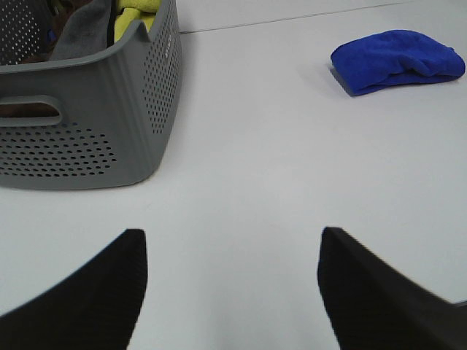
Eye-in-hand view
how far is it the yellow-green cloth at (130, 14) to the towel at (375, 62)
Give it in cm. Roughly is fine.
=> 35cm.
What width must the gripper clear to close on the towel at (375, 62)? Give it in cm. Roughly is fine.
=> 9cm.
The length of the towel at (375, 62) is what? Give it in cm. Roughly is fine.
=> 18cm.
